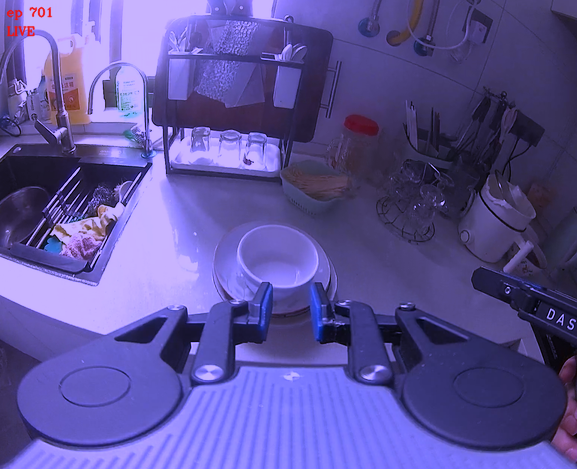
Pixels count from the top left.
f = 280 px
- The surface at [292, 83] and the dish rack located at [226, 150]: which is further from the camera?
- the dish rack located at [226, 150]
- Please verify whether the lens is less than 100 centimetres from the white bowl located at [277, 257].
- yes
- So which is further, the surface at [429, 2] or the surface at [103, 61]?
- the surface at [103, 61]
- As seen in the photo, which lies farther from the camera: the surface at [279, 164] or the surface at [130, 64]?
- the surface at [279, 164]
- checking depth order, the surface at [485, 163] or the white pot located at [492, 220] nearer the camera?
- the white pot located at [492, 220]
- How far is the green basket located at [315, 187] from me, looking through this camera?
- roughly 59.5 centimetres
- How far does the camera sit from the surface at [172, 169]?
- roughly 63.1 centimetres
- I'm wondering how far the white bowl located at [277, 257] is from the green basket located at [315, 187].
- roughly 19.7 centimetres
